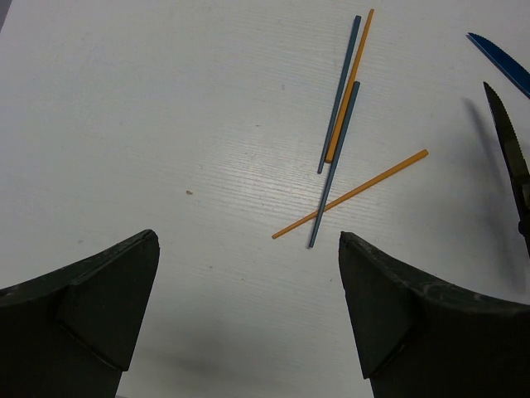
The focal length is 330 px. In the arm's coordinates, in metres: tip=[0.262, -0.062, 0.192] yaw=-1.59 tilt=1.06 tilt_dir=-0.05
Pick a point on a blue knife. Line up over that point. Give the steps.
Blue knife: at (497, 58)
Going straight down, the gripper lands at: (244, 250)
Error right in the picture ≈ 0.280 m
Error up in the picture ≈ 0.215 m
Picture right, in the arm's axes = (cos(yaw), sin(yaw)) = (cos(-1.59), sin(-1.59)) = (-0.019, -1.000)
Picture up, in the arm's axes = (-sin(yaw), cos(yaw)) = (1.000, -0.019)
Move = error right × picture right + error up × picture up = 0.280 × (-0.019, -1.000) + 0.215 × (1.000, -0.019) = (0.210, -0.284) m
Target = tip + move = (0.262, -0.062) + (0.210, -0.284) = (0.472, -0.346) m
Distance to move = √(0.210² + (-0.284)²) = 0.353 m
Lined up before the move (within 0.02 m)? 0.353 ≥ 0.02, so no
